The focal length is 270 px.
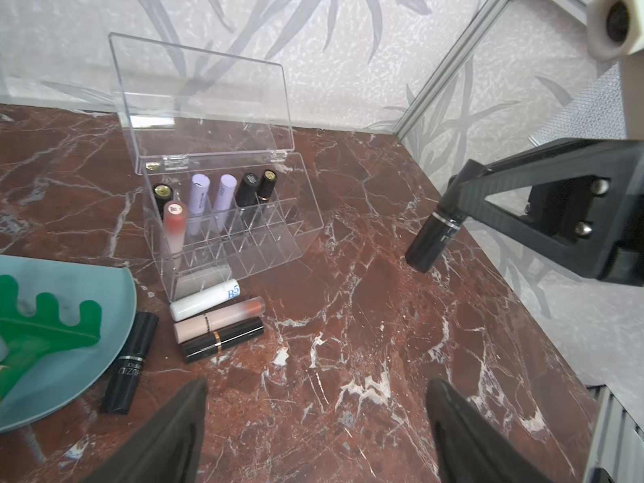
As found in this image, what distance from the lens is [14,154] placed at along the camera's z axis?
0.276m

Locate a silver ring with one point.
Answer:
(446, 221)

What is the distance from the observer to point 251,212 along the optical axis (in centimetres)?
33.5

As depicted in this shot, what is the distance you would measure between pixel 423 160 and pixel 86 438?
84.8cm

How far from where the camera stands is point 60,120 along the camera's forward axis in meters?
0.320

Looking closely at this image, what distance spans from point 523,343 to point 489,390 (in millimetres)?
171

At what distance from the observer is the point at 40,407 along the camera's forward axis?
18.9cm

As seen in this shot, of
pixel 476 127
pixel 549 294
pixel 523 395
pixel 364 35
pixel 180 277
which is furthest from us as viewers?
pixel 476 127

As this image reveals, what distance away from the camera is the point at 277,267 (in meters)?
0.360

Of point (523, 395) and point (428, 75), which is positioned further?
point (428, 75)

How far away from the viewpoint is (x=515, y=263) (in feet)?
2.214

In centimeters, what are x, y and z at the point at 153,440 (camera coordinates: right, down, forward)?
(-4.2, 4.6, 6.6)

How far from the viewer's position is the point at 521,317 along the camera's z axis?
1.900 ft

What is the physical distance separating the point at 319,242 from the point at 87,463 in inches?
12.59

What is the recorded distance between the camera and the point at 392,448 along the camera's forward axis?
1.003 ft

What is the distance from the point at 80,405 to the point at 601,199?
1.207 feet

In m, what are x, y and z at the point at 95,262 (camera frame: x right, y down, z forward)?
(-0.225, 0.019, 0.262)

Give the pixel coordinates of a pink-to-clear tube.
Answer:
(174,228)

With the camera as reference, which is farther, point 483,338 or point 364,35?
point 364,35
